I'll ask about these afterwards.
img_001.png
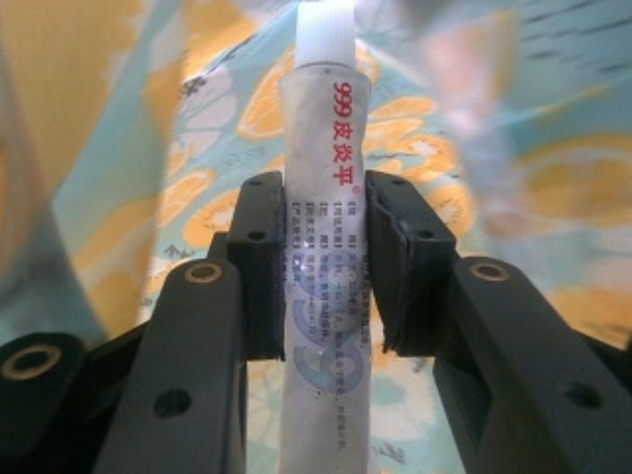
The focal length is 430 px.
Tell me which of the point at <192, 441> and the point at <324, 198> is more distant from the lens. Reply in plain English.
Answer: I'd go with the point at <324, 198>.
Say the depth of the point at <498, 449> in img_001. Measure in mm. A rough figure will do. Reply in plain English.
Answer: Around 61 millimetres.
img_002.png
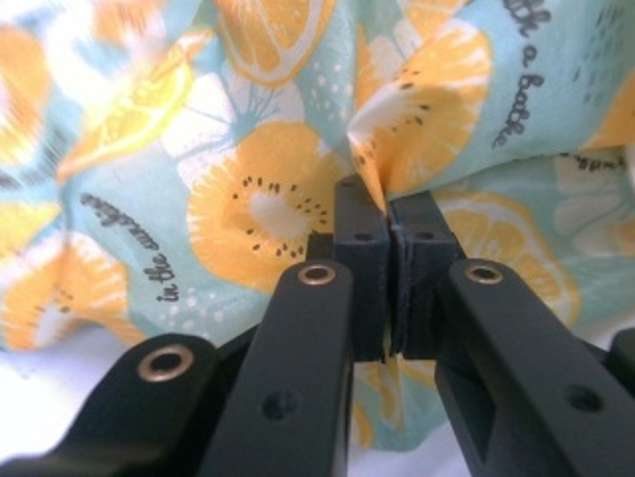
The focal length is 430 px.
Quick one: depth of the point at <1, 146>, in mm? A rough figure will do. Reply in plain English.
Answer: Around 145 millimetres.
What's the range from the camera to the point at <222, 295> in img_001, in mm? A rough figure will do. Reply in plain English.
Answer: Roughly 70 millimetres.
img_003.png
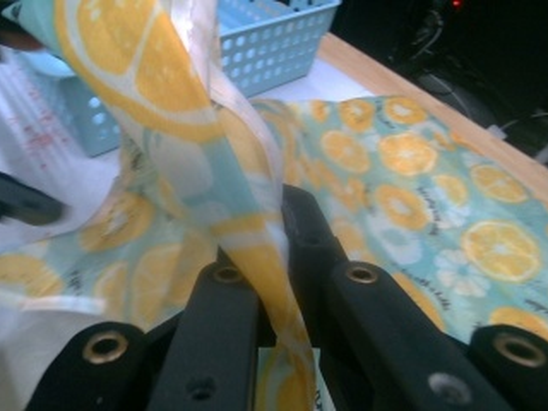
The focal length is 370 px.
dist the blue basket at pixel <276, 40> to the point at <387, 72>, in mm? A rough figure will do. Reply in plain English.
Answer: I'd say 220 millimetres.
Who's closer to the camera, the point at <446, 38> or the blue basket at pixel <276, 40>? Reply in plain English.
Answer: The blue basket at pixel <276, 40> sits closer.
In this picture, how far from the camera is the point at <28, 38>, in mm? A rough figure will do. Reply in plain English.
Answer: Depth: 149 millimetres.
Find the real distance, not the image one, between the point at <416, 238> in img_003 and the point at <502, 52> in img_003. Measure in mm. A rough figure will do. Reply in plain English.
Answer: About 1666 millimetres, straight-line.
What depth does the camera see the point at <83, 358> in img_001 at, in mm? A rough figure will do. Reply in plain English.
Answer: It's roughly 61 millimetres from the lens.
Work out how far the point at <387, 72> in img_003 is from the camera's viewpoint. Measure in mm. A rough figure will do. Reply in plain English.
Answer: 504 millimetres, roughly.
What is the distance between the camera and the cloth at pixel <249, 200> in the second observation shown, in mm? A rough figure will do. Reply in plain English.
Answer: It's roughly 132 millimetres from the lens.
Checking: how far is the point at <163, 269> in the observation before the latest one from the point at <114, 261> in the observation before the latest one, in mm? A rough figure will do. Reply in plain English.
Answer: Approximately 15 millimetres.
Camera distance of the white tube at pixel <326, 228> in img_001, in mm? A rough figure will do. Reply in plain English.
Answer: The depth is 97 millimetres.
